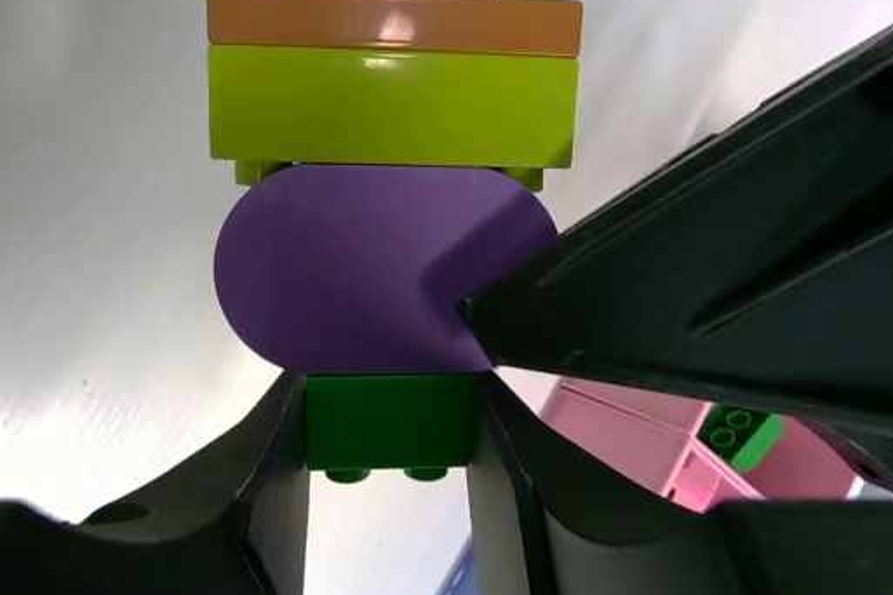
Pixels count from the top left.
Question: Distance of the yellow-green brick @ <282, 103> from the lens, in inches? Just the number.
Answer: 4.5

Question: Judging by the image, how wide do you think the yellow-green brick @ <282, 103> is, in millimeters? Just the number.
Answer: 18

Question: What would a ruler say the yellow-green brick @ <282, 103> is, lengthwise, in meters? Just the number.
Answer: 0.062

